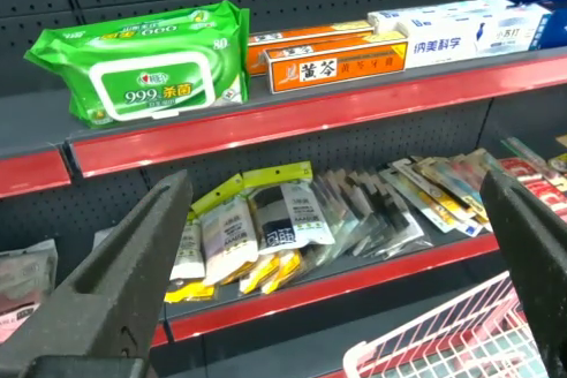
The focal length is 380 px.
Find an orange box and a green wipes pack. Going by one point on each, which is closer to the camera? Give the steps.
Orange box: pixel (310, 65), depth ≈ 46.1 cm
Green wipes pack: pixel (149, 66), depth ≈ 37.5 cm
Compare the depths: 37.5 < 46.1
Closer: green wipes pack
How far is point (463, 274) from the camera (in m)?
1.14
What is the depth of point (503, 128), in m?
1.02
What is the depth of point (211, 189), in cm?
87.3
